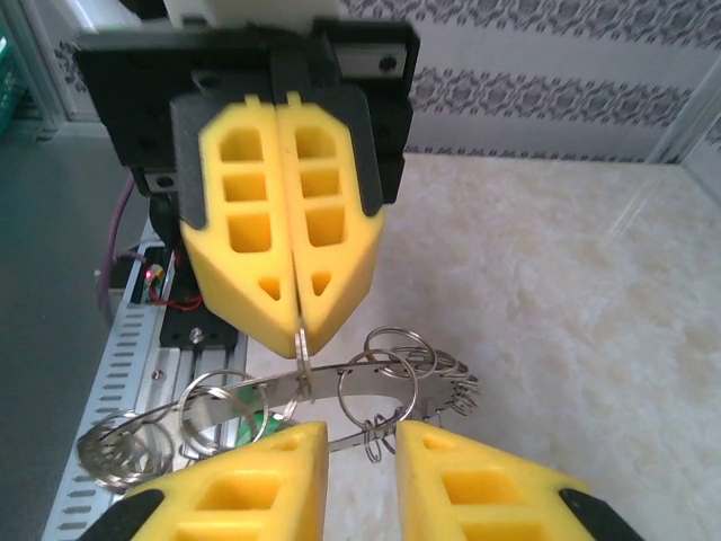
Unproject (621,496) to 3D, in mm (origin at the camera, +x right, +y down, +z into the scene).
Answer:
(221, 188, 372)

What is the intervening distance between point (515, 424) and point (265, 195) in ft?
1.21

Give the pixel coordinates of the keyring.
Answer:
(341, 401)

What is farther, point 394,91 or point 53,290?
point 53,290

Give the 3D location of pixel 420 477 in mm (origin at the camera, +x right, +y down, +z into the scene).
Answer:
(9, 31, 67)

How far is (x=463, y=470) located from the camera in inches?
2.76

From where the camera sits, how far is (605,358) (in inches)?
18.37

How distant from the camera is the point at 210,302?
120 mm

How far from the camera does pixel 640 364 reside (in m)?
0.47

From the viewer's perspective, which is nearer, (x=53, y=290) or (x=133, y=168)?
(x=133, y=168)

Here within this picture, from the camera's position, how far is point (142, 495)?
0.06 m

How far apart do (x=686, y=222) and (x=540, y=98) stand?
0.29 meters

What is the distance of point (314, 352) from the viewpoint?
0.11 m

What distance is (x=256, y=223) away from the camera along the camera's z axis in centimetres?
11.0

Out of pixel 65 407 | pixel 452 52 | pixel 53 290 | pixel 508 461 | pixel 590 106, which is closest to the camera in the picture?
pixel 508 461

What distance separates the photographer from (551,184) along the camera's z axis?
2.223 ft

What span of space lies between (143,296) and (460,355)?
329mm

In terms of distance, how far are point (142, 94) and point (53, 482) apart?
1.103ft
